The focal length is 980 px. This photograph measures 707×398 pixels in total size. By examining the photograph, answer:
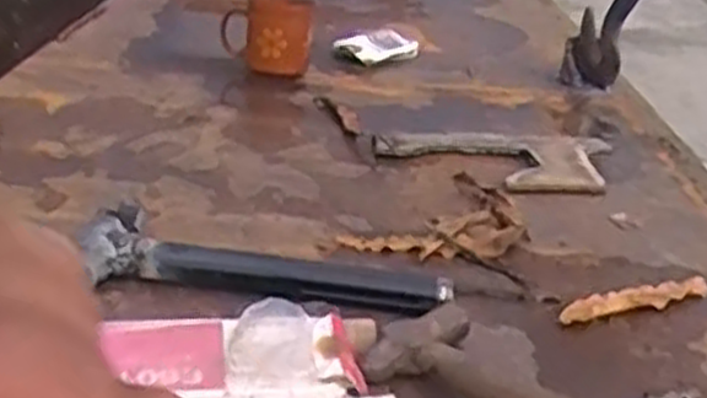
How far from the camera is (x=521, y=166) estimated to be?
903 millimetres

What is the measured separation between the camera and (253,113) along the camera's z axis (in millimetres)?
974

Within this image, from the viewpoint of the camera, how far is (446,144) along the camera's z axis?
3.059 feet

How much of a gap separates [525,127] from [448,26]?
35.3cm

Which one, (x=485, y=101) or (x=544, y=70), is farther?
(x=544, y=70)

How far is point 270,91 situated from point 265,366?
0.526 meters

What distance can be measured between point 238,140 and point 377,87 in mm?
197

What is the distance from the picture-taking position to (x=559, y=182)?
877 mm

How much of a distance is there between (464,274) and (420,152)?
216 millimetres

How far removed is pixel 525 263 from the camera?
747mm

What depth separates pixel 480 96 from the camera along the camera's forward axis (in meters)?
1.050

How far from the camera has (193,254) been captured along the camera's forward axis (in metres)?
0.682

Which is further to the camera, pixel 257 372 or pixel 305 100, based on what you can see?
pixel 305 100

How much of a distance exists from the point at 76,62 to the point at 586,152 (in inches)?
21.04

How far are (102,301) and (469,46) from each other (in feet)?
2.315

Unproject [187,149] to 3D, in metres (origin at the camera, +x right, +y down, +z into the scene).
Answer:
(-0.151, -0.045, 0.879)

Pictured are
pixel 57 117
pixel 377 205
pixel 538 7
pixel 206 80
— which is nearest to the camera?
pixel 377 205

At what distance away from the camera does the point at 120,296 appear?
0.677 meters

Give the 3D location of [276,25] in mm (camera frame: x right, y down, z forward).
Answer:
(-80, -181, 1010)

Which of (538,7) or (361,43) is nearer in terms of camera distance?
(361,43)

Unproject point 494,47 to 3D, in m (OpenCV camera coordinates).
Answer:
(0.178, -0.192, 1.242)

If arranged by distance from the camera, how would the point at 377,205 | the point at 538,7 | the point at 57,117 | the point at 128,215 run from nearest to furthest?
the point at 128,215, the point at 377,205, the point at 57,117, the point at 538,7

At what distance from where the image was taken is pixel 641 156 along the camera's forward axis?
0.946 m
